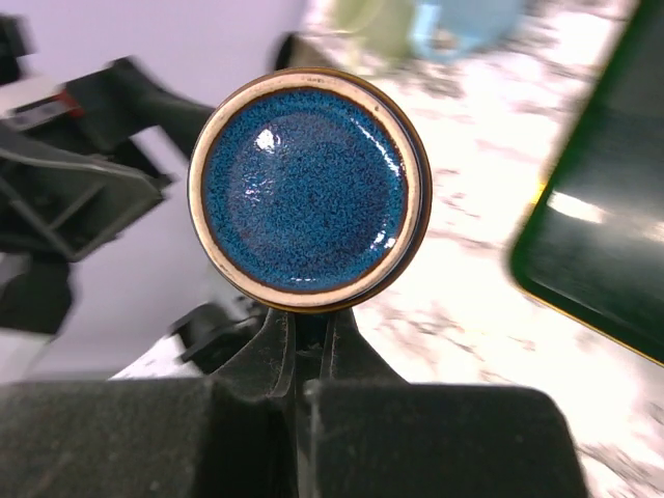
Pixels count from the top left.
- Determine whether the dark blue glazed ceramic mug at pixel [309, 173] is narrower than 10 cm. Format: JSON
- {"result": true}
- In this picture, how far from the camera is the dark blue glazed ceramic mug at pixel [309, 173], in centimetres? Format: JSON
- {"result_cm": 9.2}
